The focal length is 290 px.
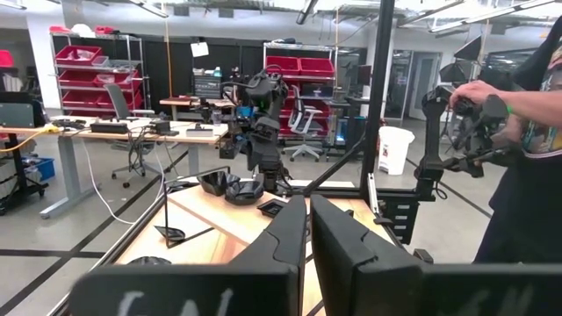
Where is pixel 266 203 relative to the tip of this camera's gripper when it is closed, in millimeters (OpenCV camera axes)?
(-49, 78, 541)

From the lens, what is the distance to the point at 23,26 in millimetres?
4500

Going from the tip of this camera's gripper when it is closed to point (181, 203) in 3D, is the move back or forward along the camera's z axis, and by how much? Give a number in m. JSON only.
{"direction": "forward", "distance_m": 0.548}

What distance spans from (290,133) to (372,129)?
11.688 feet

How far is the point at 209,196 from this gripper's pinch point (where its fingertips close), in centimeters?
62.3

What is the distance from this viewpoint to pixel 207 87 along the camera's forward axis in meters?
4.802

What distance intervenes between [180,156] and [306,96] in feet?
7.096

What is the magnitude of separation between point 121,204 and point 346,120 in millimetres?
3332

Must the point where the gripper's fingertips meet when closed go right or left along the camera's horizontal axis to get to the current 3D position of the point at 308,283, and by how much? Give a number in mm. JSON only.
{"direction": "right", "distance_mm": 47}

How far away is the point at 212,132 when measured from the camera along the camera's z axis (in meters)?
2.323

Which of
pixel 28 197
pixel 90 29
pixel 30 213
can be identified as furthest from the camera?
pixel 90 29

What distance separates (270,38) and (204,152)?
2.757 m

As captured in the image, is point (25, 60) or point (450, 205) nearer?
point (450, 205)

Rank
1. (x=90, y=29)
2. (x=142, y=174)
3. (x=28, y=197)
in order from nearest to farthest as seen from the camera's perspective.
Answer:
(x=28, y=197), (x=142, y=174), (x=90, y=29)

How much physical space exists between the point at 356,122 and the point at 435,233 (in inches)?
90.82

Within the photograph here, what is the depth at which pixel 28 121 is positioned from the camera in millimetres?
2223

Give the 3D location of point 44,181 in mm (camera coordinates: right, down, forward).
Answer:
(-2580, 220, 3034)

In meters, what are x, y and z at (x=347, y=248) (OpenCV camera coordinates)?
(0.015, 0.021, 0.067)

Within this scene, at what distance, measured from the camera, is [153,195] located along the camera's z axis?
116.61 inches

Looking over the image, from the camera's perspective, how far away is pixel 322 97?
4.529m

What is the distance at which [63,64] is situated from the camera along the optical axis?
4359 mm

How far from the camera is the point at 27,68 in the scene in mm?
4600

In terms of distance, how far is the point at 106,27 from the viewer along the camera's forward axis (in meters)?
4.510

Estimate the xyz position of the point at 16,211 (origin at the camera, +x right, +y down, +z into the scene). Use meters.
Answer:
(-2.377, 0.455, 2.504)

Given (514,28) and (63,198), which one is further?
(514,28)

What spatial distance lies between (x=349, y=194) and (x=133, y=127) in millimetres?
1984

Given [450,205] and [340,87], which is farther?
[340,87]
